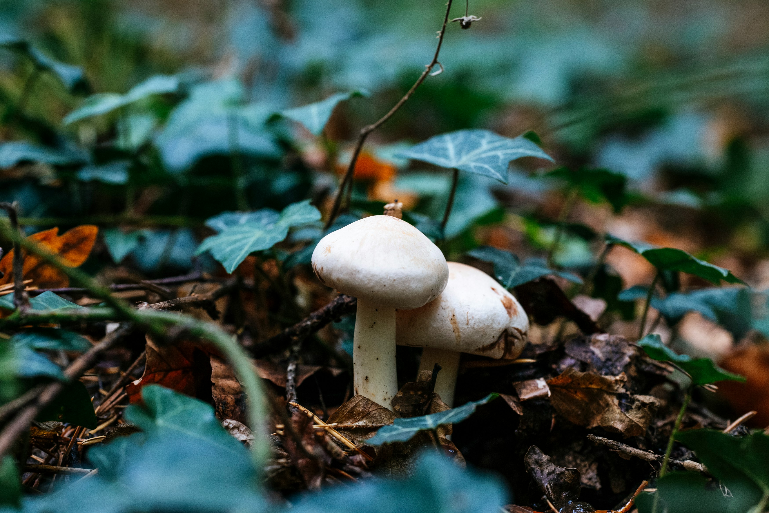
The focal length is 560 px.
| 3D dist the spot at (x=496, y=384) to the dry brown leaf at (x=601, y=402) (mm) | 40 |
| more distant of the thin branch at (x=644, y=454) / the ivy leaf at (x=475, y=152) | ivy leaf |
| the ivy leaf at (x=475, y=152) distance from the twig at (x=129, y=284) (mm) | 152 |
| the spot at (x=309, y=293) range from camera (mm) | 284 |
